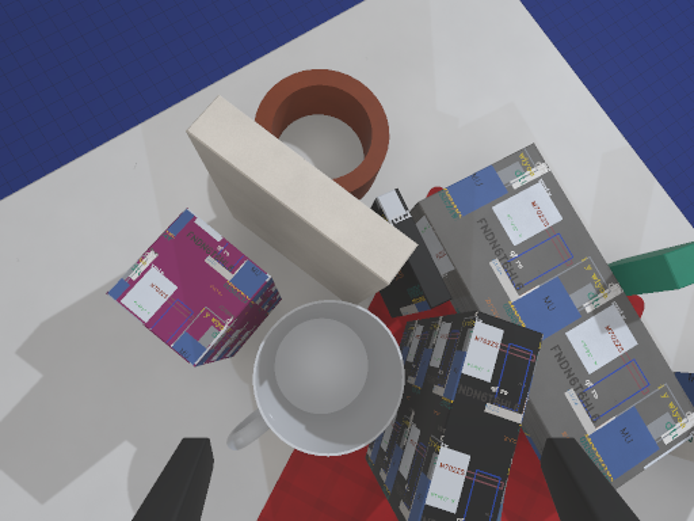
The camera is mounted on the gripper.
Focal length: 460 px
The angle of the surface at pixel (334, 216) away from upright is 90°.
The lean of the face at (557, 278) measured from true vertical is 90°.
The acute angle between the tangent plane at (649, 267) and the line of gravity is 0°.
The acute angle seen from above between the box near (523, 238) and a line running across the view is 62°.
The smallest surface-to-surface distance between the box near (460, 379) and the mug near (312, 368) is 0.012 metres.
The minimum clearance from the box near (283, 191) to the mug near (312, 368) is 0.009 metres.
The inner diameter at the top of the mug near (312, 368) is 0.083 metres.
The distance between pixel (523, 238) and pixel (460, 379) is 0.168 metres.
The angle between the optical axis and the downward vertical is 11°.
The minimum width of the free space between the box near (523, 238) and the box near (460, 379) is 0.016 metres.
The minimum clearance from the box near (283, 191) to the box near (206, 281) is 0.027 metres.
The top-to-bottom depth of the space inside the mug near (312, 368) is 0.104 metres.
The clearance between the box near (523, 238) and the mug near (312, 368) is 0.077 metres.
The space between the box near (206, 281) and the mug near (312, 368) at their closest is 0.015 metres.
